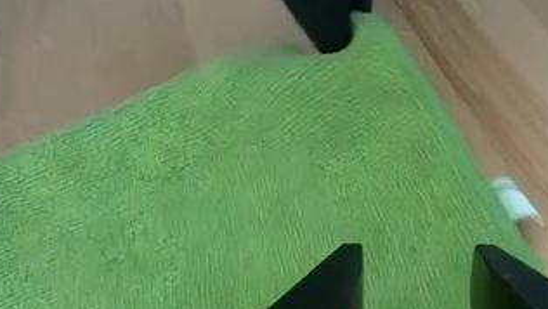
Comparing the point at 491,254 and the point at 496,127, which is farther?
the point at 496,127

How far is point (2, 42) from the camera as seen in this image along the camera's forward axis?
0.333 meters

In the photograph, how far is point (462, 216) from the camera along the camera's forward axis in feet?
0.589

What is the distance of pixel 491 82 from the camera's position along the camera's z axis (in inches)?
8.55

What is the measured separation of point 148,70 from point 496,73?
163 millimetres

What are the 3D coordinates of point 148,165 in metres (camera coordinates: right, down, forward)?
(-0.050, 0.005, 0.241)

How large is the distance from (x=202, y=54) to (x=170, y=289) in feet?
0.397

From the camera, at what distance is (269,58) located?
0.248m

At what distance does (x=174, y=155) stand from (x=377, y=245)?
0.097 meters

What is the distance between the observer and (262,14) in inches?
11.21

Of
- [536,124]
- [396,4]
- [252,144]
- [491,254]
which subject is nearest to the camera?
[491,254]

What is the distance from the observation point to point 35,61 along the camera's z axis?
31.3 cm

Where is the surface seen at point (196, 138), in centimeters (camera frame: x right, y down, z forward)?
(-3.0, -0.7, 23.9)

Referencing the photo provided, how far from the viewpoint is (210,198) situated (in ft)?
0.722

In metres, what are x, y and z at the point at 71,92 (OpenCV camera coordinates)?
(-0.094, -0.029, 0.288)

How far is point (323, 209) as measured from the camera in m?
0.200

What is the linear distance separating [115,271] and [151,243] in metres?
0.016

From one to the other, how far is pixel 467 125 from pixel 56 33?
8.95 inches

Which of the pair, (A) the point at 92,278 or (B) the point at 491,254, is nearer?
(B) the point at 491,254

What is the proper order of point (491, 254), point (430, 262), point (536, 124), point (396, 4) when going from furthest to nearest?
point (396, 4)
point (536, 124)
point (430, 262)
point (491, 254)

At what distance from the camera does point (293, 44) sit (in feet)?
0.846

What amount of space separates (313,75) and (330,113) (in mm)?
21

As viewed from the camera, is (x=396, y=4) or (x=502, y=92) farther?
(x=396, y=4)
